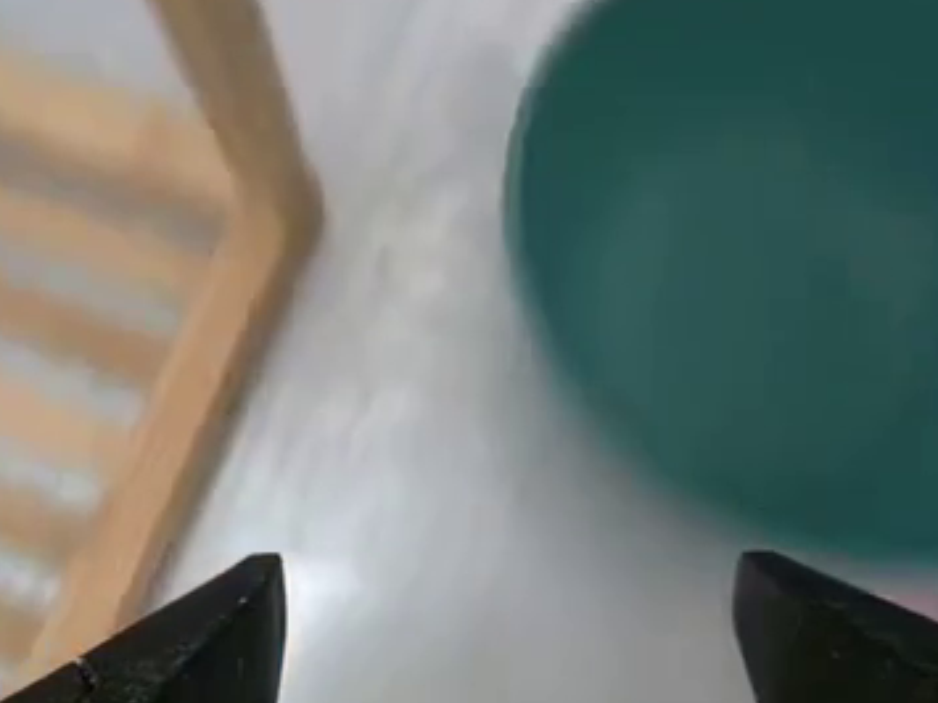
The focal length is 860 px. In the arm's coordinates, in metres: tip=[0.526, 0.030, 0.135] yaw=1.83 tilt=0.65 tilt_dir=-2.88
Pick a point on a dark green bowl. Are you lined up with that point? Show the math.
Dark green bowl: at (873, 252)
Where the gripper would land if lowered vertically: (474, 656)
Offset right in the picture ~ 0.118 m
Offset up in the picture ~ 0.115 m
Picture right, in the arm's axes = (cos(yaw), sin(yaw)) = (cos(1.83), sin(1.83)) = (-0.256, 0.967)
Picture up, in the arm's axes = (-sin(yaw), cos(yaw)) = (-0.967, -0.256)
Move = offset right * picture right + offset up * picture up = 0.118 * (-0.256, 0.967) + 0.115 * (-0.967, -0.256) = (-0.141, 0.085) m
Target = tip + move = (0.526, 0.030) + (-0.141, 0.085) = (0.385, 0.115) m
Distance to move = sqrt((-0.141)**2 + 0.085**2) = 0.165 m
Lined up (within 0.02 m)? 0.165 >= 0.02, so no
